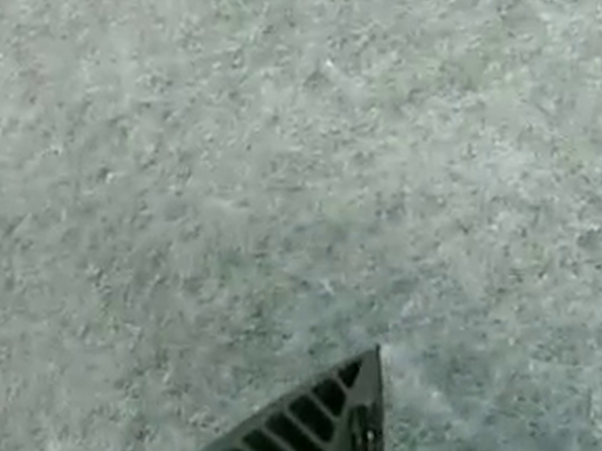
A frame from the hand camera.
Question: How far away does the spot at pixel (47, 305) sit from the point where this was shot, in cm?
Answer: 28.4 cm

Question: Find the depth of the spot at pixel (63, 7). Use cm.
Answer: 35.5 cm

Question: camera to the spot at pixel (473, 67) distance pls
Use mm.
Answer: 271 mm

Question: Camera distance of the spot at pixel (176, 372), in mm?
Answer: 255 mm

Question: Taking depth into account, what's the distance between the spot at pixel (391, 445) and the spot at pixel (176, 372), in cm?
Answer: 6.5 cm

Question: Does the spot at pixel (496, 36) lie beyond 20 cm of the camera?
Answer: yes

